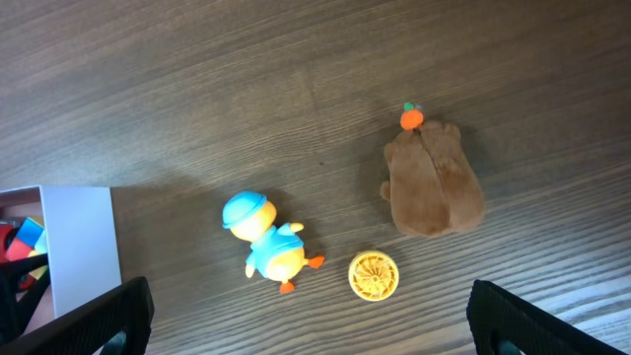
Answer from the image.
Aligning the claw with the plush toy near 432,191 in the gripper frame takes 10.1 cm right and 5.3 cm down.
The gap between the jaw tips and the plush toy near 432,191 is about 20.5 cm.
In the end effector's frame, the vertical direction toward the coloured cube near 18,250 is down.
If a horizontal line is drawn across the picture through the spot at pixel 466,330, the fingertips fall above it.
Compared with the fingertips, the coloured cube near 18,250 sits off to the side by 31.5 cm left.
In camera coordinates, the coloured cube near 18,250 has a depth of 33.8 cm.
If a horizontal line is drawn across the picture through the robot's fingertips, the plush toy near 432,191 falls above it.
